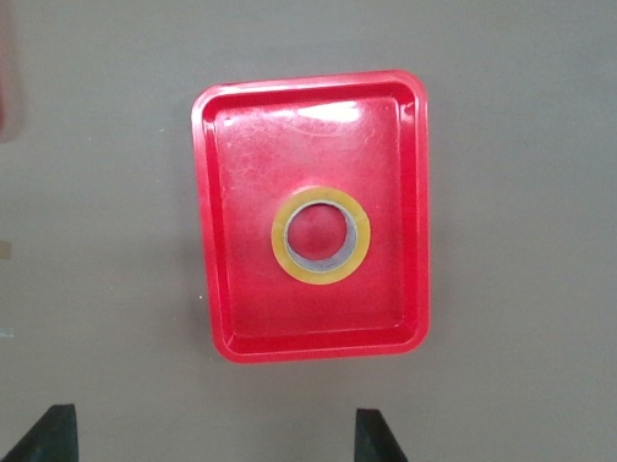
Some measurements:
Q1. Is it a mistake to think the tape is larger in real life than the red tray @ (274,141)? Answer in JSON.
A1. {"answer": "yes"}

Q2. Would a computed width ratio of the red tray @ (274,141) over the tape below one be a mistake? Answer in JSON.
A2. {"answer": "yes"}

